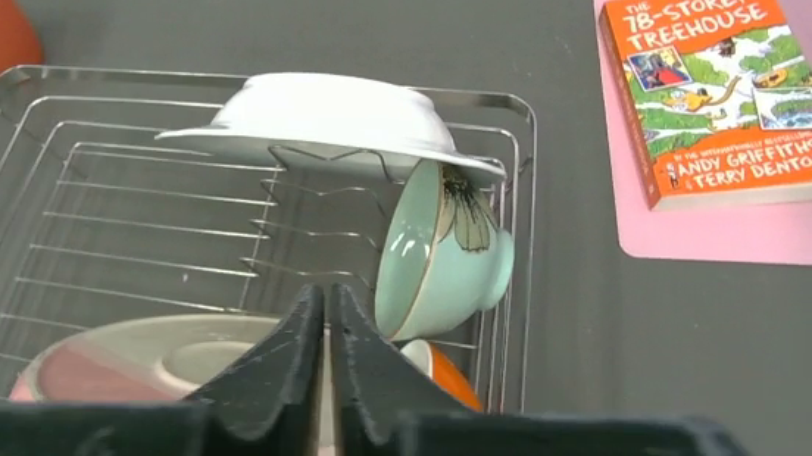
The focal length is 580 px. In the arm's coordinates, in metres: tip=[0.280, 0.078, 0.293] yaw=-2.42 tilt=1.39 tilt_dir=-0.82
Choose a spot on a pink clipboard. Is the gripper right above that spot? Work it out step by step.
Pink clipboard: at (764, 233)
Spot straight below the gripper: (390, 446)
Offset right in the picture ≈ 0.282 m
Offset up in the picture ≈ 0.139 m
Picture right, in the arm's axes = (cos(yaw), sin(yaw)) = (cos(-2.42), sin(-2.42)) = (-0.751, -0.661)
Picture up, in the arm's axes = (-sin(yaw), cos(yaw)) = (0.661, -0.751)
Move = offset right · picture right + offset up · picture up = 0.282 · (-0.751, -0.661) + 0.139 · (0.661, -0.751) = (-0.120, -0.291) m
Target = tip + move = (0.280, 0.078) + (-0.120, -0.291) = (0.160, -0.213) m
Length of the move = √((-0.120)² + (-0.291)²) = 0.315 m
Lined up (within 0.02 m)? 0.315 ≥ 0.02, so no
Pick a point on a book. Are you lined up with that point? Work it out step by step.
Book: at (712, 71)
Spot straight below the gripper: (390, 446)
Offset right in the picture ≈ 0.272 m
Offset up in the picture ≈ 0.268 m
Picture right, in the arm's axes = (cos(yaw), sin(yaw)) = (cos(-2.42), sin(-2.42)) = (-0.751, -0.661)
Picture up, in the arm's axes = (-sin(yaw), cos(yaw)) = (0.661, -0.751)
Move = offset right · picture right + offset up · picture up = 0.272 · (-0.751, -0.661) + 0.268 · (0.661, -0.751) = (-0.027, -0.381) m
Target = tip + move = (0.280, 0.078) + (-0.027, -0.381) = (0.253, -0.303) m
Length of the move = √((-0.027)² + (-0.381)²) = 0.382 m
Lined up (within 0.02 m)? 0.382 ≥ 0.02, so no
